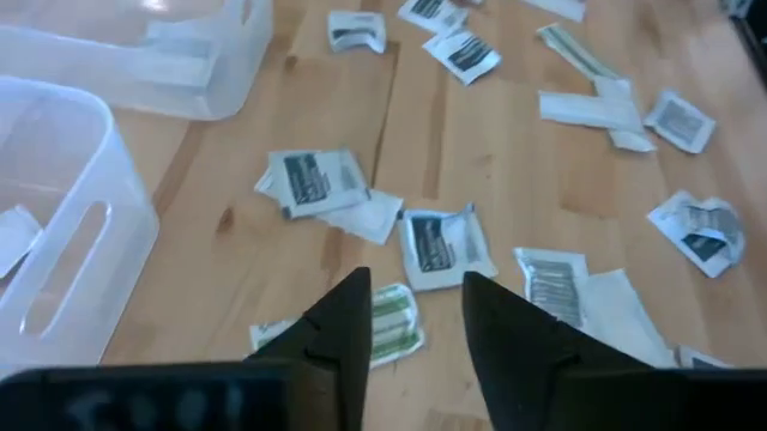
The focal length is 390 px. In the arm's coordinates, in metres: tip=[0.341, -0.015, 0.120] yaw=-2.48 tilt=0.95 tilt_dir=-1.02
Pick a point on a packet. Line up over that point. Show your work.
Packet: at (444, 244)
Spot straight below the gripper: (373, 377)
Error right in the picture ≈ 0.042 m
Error up in the picture ≈ 0.079 m
Picture right, in the arm's axes = (cos(yaw), sin(yaw)) = (cos(-2.48), sin(-2.48)) = (-0.789, -0.614)
Picture up, in the arm's axes = (-sin(yaw), cos(yaw)) = (0.614, -0.789)
Move = error right × picture right + error up × picture up = 0.042 × (-0.789, -0.614) + 0.079 × (0.614, -0.789) = (0.015, -0.088) m
Target = tip + move = (0.341, -0.015) + (0.015, -0.088) = (0.356, -0.103) m
Distance to move = √(0.015² + (-0.088)²) = 0.089 m
Lined up already (within 0.02 m)? 0.089 ≥ 0.02, so no
